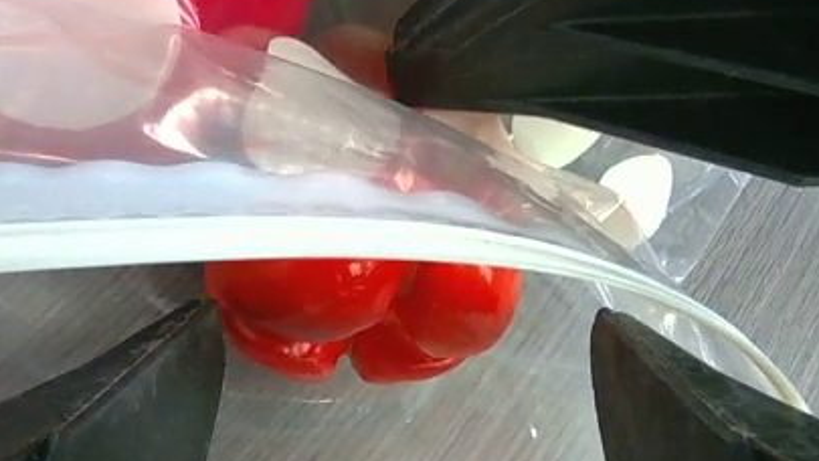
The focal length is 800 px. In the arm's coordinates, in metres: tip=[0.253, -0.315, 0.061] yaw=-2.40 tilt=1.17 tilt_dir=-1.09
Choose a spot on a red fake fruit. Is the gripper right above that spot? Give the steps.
Red fake fruit: pixel (292, 298)
Going straight down, the gripper lands at: (404, 322)
Gap right in the image ≈ -0.024 m
Gap up in the image ≈ 0.002 m
Image right, in the arm's axes = (cos(yaw), sin(yaw)) = (cos(-2.40), sin(-2.40)) = (-0.737, -0.675)
Image up, in the arm's axes = (-sin(yaw), cos(yaw)) = (0.675, -0.737)
Move = gap right × image right + gap up × image up = -0.024 × (-0.737, -0.675) + 0.002 × (0.675, -0.737) = (0.019, 0.015) m
New position = tip + move = (0.253, -0.315) + (0.019, 0.015) = (0.272, -0.300) m
Distance to move = √(0.019² + 0.015²) = 0.024 m
Lined up (within 0.02 m)? 0.024 ≥ 0.02, so no
